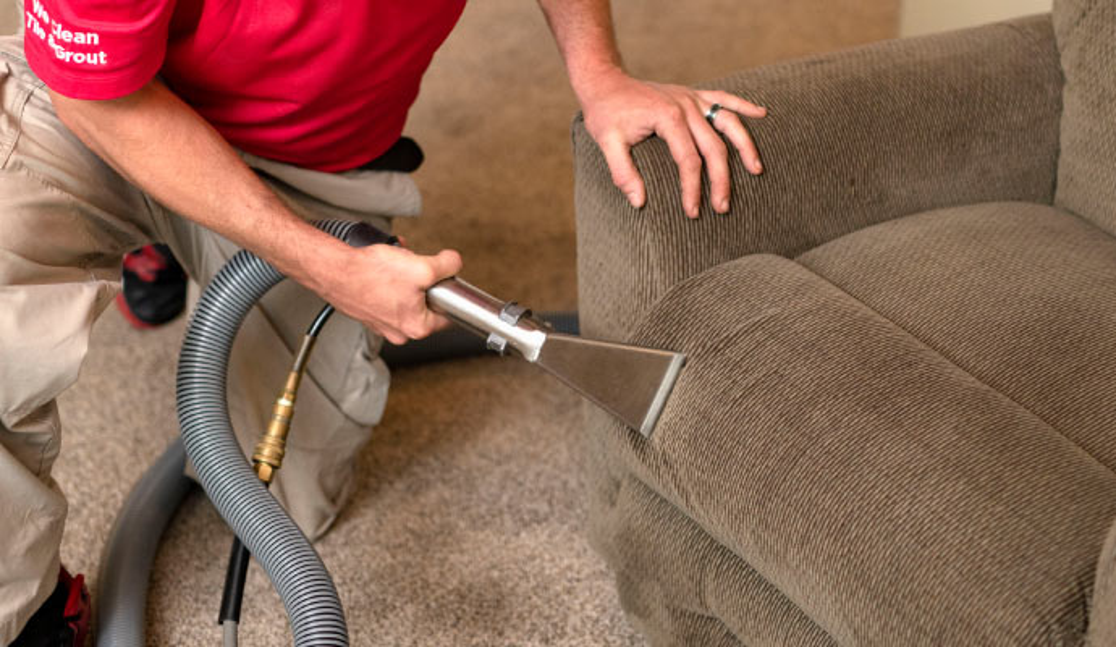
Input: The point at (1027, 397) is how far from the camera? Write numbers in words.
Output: one hundred eighty-six centimetres
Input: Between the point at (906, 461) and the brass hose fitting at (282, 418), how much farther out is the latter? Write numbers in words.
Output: thirty-two centimetres
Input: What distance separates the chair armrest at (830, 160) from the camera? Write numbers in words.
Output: two hundred eight centimetres
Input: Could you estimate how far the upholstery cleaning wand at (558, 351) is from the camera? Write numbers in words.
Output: one hundred eighty-six centimetres
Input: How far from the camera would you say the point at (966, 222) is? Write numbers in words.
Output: two hundred twelve centimetres
